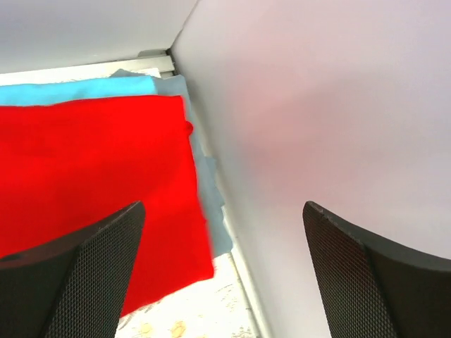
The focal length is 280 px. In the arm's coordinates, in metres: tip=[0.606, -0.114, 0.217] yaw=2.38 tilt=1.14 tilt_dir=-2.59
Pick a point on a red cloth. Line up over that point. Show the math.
Red cloth: pixel (82, 158)
Going straight down, the gripper lands at: (157, 216)
Offset right in the picture ≈ -0.070 m
Offset up in the picture ≈ 0.048 m
Picture right, in the arm's axes = (cos(yaw), sin(yaw)) = (cos(2.38), sin(2.38)) = (-0.724, 0.690)
Picture up, in the arm's axes = (-sin(yaw), cos(yaw)) = (-0.690, -0.724)
Move = offset right × picture right + offset up × picture up = -0.070 × (-0.724, 0.690) + 0.048 × (-0.690, -0.724) = (0.018, -0.083) m
Target = tip + move = (0.606, -0.114) + (0.018, -0.083) = (0.624, -0.197) m
Length of the move = √(0.018² + (-0.083)²) = 0.085 m
Already lined up (within 0.02 m)? 0.085 ≥ 0.02, so no
